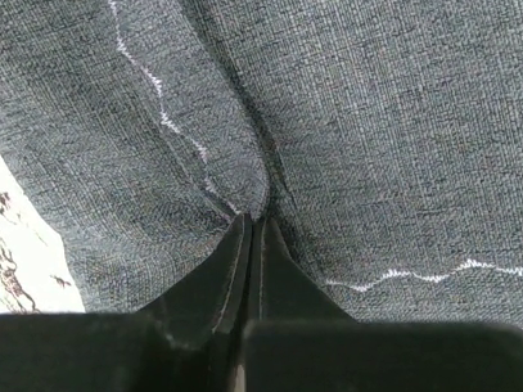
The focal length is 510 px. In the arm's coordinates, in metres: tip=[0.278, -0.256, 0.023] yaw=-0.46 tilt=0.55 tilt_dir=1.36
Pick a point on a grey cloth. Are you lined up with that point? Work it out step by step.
Grey cloth: at (365, 30)
Going straight down, the gripper lands at: (259, 223)
Error right in the image ≈ 0.029 m
Error up in the image ≈ 0.057 m
Image right, in the arm's axes = (cos(yaw), sin(yaw)) = (cos(-0.46), sin(-0.46)) = (0.896, -0.444)
Image up, in the arm's axes = (-sin(yaw), cos(yaw)) = (0.444, 0.896)
Move = error right × image right + error up × image up = 0.029 × (0.896, -0.444) + 0.057 × (0.444, 0.896) = (0.051, 0.038) m
Target = tip + move = (0.278, -0.256) + (0.051, 0.038) = (0.329, -0.218) m
Distance to move = √(0.051² + 0.038²) = 0.064 m
Lined up (within 0.02 m)? 0.064 ≥ 0.02, so no
